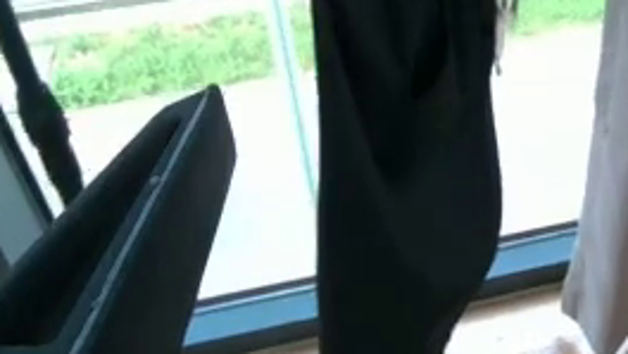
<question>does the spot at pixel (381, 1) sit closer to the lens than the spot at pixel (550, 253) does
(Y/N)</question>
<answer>Y.</answer>
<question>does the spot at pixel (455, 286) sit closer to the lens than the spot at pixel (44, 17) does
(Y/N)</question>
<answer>Y.</answer>
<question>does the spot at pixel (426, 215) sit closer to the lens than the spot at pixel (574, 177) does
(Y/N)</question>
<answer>Y.</answer>
